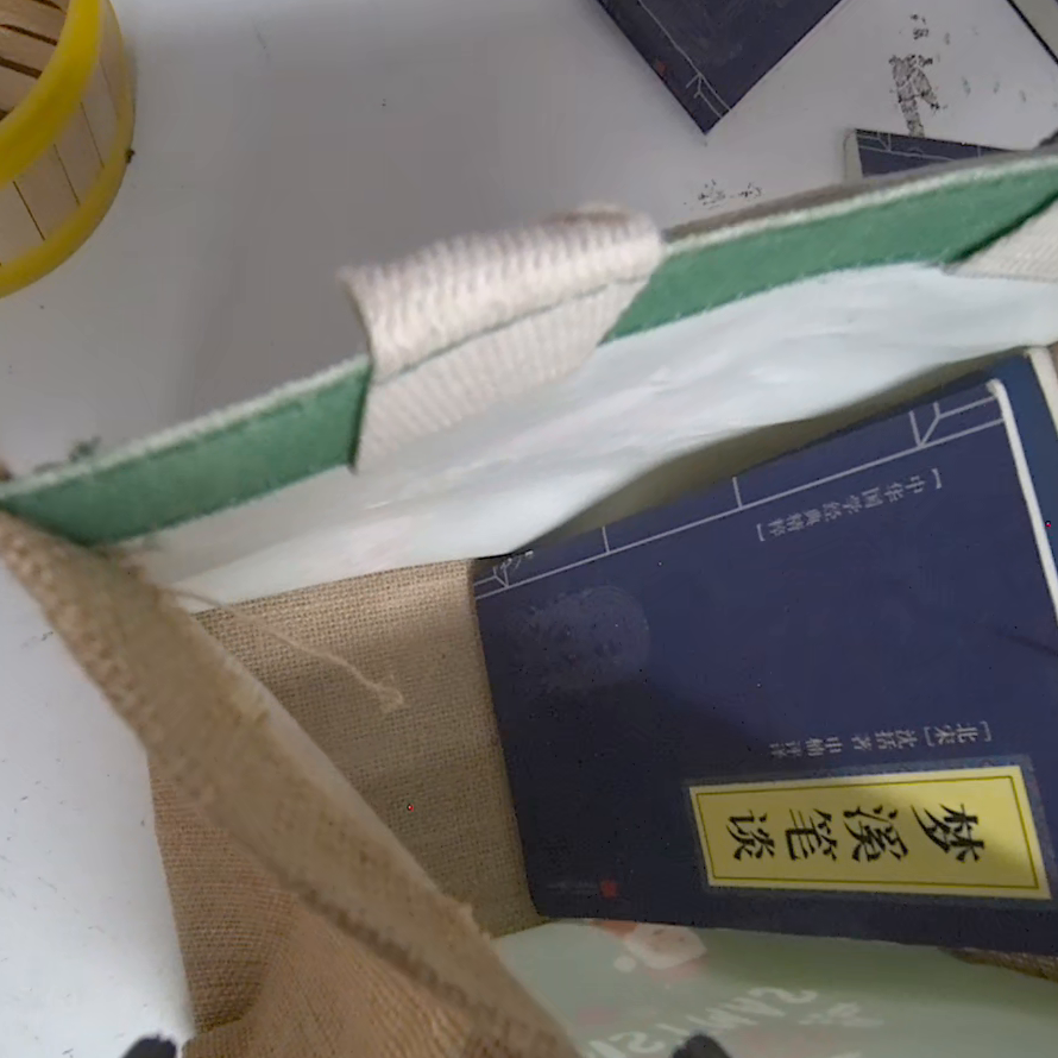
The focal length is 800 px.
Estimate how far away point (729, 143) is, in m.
0.376
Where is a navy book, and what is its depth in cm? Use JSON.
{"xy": [831, 717], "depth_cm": 22.3}
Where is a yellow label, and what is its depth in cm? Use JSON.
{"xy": [926, 831], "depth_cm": 20.8}
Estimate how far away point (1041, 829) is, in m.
0.191
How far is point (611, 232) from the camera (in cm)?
9.4
